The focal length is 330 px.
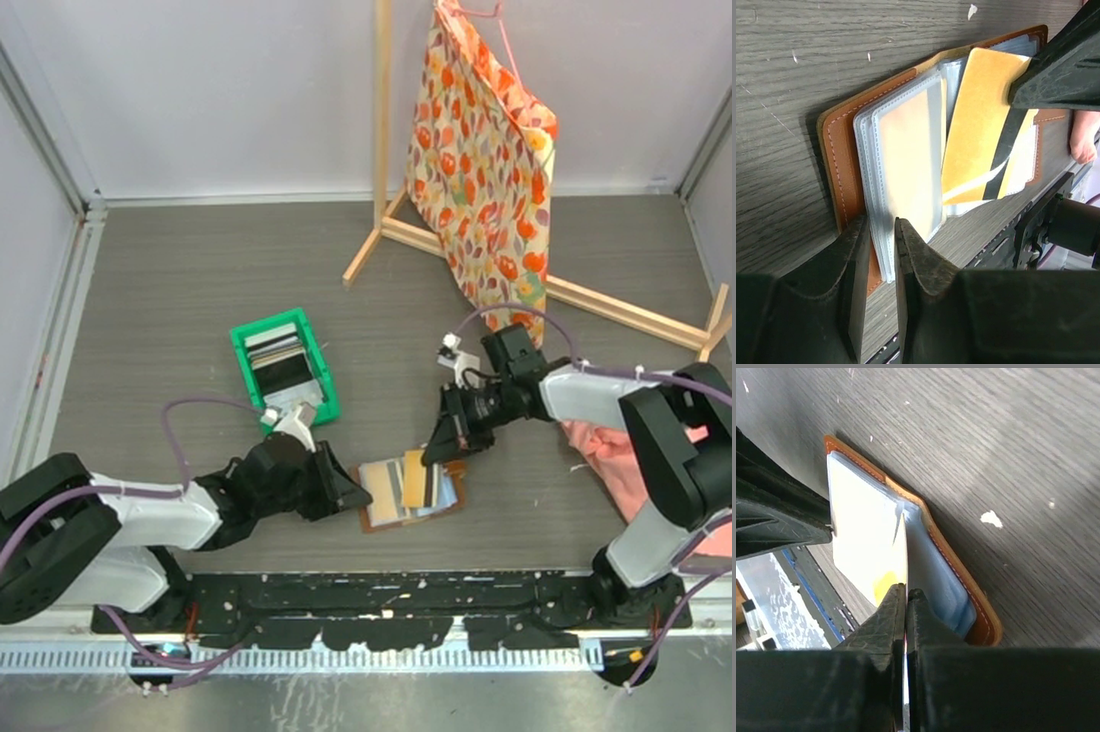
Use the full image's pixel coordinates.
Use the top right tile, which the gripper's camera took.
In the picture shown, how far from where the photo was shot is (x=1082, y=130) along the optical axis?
0.44 m

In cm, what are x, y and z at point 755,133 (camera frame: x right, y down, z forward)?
(-5.1, -1.5, 9.8)

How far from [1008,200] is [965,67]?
0.19 metres

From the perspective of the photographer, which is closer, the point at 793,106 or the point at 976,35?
the point at 793,106

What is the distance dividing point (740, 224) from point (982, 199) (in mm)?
146

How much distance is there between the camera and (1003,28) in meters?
0.22

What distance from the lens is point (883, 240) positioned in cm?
15.2

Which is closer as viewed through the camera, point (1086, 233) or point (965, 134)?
point (965, 134)

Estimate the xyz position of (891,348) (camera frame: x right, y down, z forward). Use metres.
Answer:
(-0.018, 0.111, 0.215)

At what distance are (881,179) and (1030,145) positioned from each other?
120mm

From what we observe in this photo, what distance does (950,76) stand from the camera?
0.16 meters

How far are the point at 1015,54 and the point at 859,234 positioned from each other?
13.4cm

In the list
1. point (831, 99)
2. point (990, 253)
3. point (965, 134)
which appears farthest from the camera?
point (990, 253)

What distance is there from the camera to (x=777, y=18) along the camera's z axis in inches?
3.72

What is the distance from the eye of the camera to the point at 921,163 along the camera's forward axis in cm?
16.1

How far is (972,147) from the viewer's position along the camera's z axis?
186 millimetres

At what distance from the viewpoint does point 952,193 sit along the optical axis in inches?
7.58
